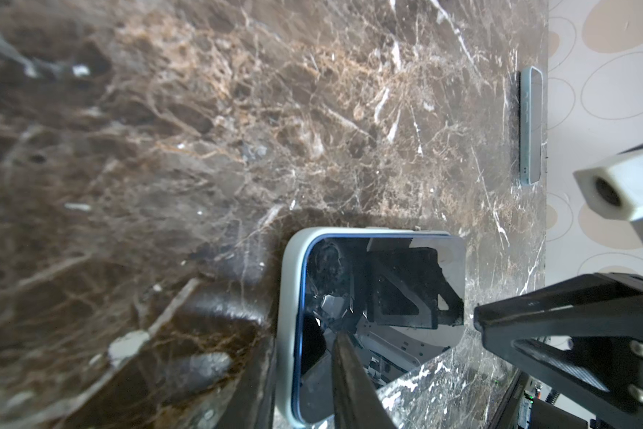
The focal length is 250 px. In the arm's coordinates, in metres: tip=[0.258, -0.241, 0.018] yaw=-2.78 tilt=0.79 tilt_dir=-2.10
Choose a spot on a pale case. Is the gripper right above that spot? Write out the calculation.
Pale case: at (283, 313)
Where the gripper would land: (300, 351)
Gap right in the picture ~ -0.005 m
Gap up in the picture ~ 0.013 m
Picture right, in the arm's axes = (cos(yaw), sin(yaw)) = (cos(-2.78), sin(-2.78)) = (-0.935, -0.354)
Picture up, in the arm's axes = (-sin(yaw), cos(yaw)) = (0.354, -0.935)
Move = gap right * picture right + gap up * picture up = -0.005 * (-0.935, -0.354) + 0.013 * (0.354, -0.935) = (0.009, -0.010) m
Goal = tip + move = (0.258, -0.241) + (0.009, -0.010) = (0.267, -0.251) m
Length of the move = sqrt(0.009**2 + (-0.010)**2) = 0.013 m
Lined up (within 0.02 m)? 0.013 < 0.02, so yes
